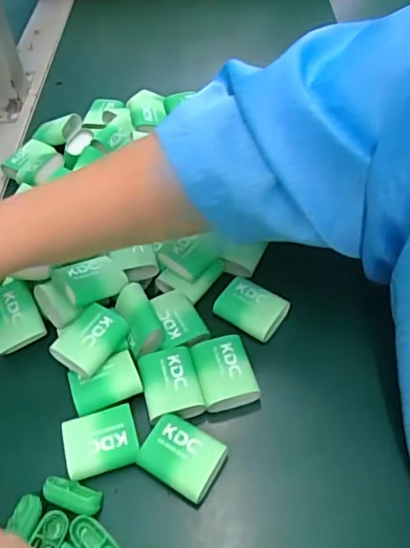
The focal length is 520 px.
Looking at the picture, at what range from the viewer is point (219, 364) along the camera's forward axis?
33.7 cm

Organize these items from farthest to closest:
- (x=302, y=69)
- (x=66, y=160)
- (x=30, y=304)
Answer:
(x=66, y=160), (x=30, y=304), (x=302, y=69)

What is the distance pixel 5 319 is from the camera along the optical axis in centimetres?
35.2

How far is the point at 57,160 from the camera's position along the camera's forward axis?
1.412 ft

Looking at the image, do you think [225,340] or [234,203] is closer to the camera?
[234,203]

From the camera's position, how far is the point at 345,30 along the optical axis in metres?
0.309

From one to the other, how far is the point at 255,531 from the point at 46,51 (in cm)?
59.5

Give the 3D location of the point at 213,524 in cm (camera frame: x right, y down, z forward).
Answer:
(0.4, 14.7, 32.3)

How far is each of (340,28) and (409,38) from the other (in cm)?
6.6

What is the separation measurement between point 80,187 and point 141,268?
9.7 centimetres

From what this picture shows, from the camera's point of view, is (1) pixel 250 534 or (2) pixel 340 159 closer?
(2) pixel 340 159

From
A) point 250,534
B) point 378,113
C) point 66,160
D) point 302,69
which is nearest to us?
point 378,113

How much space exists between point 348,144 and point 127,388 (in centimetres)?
19.3

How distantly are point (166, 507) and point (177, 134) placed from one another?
22.0 cm

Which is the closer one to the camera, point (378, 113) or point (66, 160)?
point (378, 113)

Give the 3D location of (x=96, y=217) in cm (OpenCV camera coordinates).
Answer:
(-6.0, -3.1, 28.5)

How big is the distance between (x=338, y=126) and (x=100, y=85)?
52.1 centimetres

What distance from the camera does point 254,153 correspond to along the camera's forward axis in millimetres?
290

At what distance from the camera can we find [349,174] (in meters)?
0.276

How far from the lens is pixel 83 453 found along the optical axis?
30.4 centimetres

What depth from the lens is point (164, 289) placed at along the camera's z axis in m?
0.383

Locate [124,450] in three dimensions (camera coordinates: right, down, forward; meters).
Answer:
(-0.046, 0.100, 0.306)

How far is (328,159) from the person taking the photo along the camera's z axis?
0.278 metres
